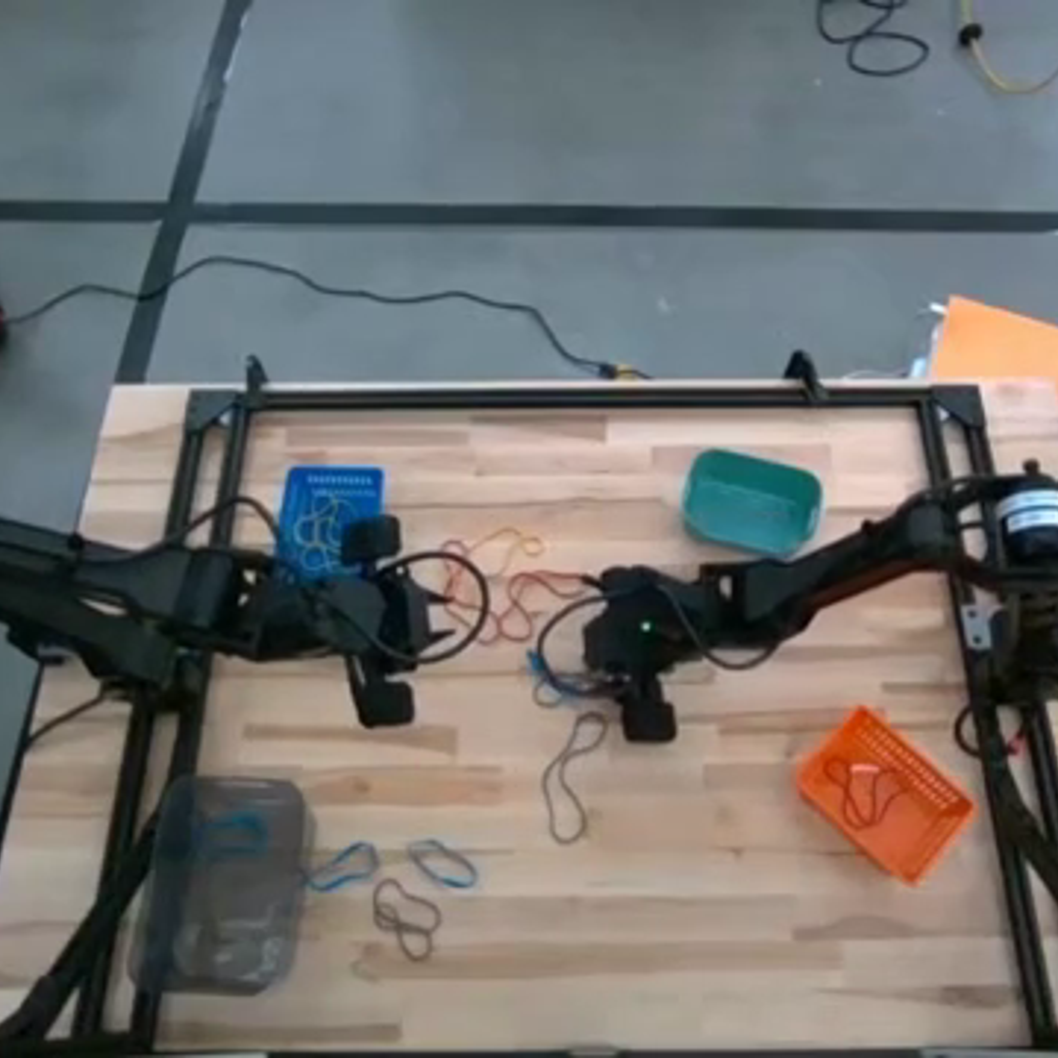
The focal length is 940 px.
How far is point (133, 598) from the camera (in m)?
0.703
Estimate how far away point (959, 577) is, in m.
0.715
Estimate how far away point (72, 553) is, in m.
0.702
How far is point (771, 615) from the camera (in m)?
0.841
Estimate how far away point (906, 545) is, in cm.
72.3
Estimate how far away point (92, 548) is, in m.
0.708
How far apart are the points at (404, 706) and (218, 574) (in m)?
0.201
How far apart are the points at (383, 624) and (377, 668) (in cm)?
7.3
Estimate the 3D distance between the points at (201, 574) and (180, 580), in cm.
1.5
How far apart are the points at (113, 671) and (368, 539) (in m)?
0.286
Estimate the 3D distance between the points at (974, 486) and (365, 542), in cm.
51.0
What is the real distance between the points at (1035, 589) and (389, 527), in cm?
53.1
